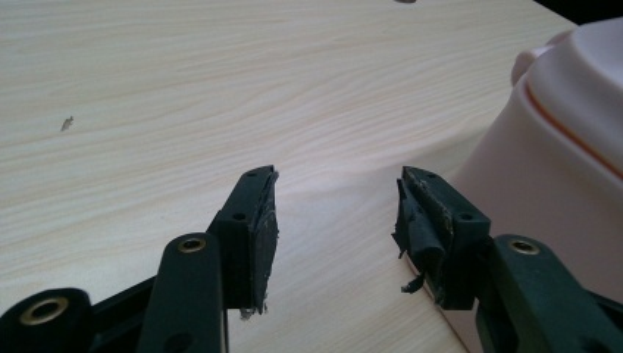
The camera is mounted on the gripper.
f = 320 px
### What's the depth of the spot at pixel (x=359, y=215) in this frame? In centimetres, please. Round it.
22

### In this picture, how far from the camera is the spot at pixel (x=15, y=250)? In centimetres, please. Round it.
18

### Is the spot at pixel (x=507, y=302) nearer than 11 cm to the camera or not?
yes

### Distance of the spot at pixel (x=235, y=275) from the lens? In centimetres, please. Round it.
8

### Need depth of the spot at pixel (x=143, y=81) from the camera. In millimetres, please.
278

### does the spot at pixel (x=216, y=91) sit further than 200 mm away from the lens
yes

